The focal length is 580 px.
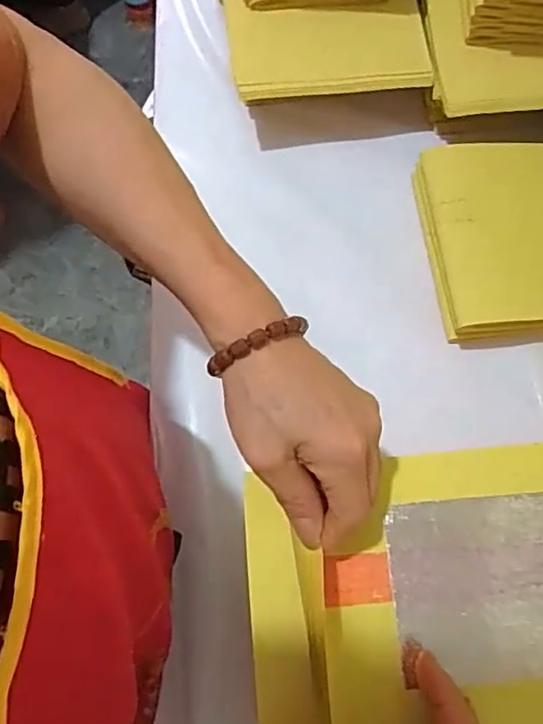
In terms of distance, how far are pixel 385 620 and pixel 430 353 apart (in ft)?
0.784

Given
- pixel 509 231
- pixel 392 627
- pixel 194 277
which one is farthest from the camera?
pixel 509 231

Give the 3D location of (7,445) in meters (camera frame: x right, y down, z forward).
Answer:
(-0.076, 0.024, 0.172)

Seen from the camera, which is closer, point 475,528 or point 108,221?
point 108,221

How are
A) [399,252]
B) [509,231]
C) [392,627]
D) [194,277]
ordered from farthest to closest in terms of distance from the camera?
1. [399,252]
2. [509,231]
3. [392,627]
4. [194,277]

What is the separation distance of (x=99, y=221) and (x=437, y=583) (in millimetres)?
260

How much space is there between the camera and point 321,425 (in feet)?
0.861

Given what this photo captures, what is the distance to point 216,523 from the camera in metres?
0.415

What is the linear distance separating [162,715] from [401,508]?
0.694 feet

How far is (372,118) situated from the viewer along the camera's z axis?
1.717ft

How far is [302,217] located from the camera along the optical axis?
0.514 m

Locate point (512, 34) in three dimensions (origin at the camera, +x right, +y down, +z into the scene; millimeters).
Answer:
(197, -268, 456)

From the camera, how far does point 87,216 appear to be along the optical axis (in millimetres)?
302

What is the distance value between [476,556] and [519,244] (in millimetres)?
236

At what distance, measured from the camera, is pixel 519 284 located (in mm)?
421

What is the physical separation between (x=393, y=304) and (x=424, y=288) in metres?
0.030

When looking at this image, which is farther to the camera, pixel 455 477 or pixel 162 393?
pixel 162 393

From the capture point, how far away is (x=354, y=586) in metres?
0.315

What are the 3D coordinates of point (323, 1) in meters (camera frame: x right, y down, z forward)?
(0.043, -0.299, 0.466)

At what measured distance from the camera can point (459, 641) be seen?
30.4cm

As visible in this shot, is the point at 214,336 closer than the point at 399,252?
Yes

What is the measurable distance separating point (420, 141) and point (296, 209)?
0.129 meters

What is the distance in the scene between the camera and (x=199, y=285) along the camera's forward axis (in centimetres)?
27.6
